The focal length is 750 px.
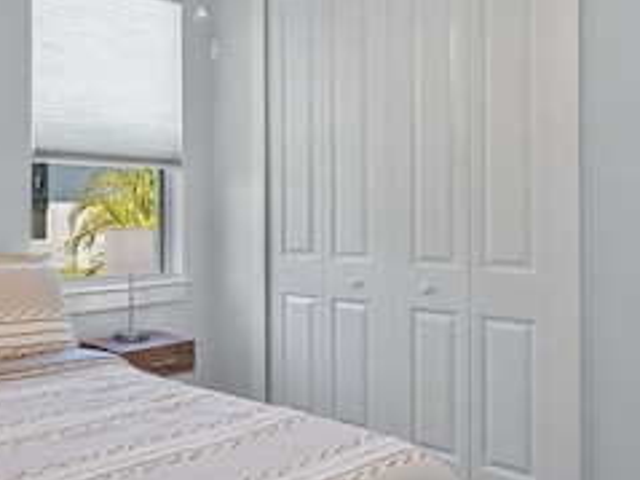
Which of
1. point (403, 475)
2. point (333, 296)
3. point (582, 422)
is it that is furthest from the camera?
point (333, 296)

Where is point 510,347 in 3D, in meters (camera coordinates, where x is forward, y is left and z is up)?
(3.01, -0.71, -0.41)

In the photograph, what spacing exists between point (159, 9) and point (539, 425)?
2.65 meters

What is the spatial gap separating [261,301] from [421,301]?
94 cm

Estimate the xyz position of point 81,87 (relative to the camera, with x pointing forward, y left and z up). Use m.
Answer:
(3.48, 1.16, 0.73)

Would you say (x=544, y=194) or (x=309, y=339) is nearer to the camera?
(x=544, y=194)

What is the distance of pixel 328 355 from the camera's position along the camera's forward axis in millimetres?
3609

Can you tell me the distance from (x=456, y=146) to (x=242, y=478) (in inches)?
74.6

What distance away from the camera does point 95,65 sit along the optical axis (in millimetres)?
3522

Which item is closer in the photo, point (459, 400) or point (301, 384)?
point (459, 400)

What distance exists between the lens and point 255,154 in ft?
12.5

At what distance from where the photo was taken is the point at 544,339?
9.55 ft

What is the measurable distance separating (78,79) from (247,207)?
106 cm

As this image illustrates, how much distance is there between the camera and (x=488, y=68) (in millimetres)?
3004

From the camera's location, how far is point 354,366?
11.5ft

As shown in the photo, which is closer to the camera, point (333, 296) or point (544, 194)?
point (544, 194)

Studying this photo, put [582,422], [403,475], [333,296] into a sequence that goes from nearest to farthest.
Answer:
1. [403,475]
2. [582,422]
3. [333,296]

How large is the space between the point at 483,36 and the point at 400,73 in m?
0.39

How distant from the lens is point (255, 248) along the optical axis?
3833 mm

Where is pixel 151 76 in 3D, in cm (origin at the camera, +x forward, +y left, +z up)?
(378, 89, 84)

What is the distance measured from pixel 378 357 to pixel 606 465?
1.01m

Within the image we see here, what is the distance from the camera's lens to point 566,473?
2.82 m

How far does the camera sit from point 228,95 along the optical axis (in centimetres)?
395
